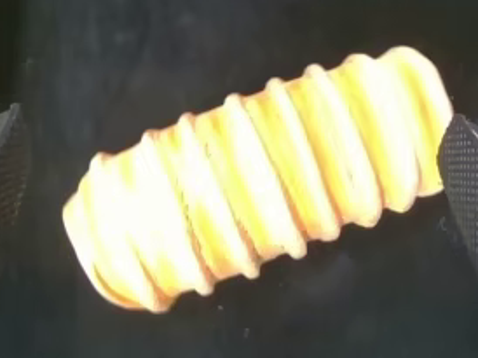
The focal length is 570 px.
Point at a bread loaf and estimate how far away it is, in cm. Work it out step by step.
Position in the image: (257, 180)
Endpoints: (78, 255), (448, 99)
Size in pixels = sqrt((448 - 78)^2 + (255 - 99)^2) = 402 px
True size: about 13.9 cm
Depth = focal length * true size / size in pixels = 570 * 13.9 / 402 = 19.7 cm
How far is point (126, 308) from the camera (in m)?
0.232
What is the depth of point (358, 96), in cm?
19.4
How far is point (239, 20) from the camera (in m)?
0.224
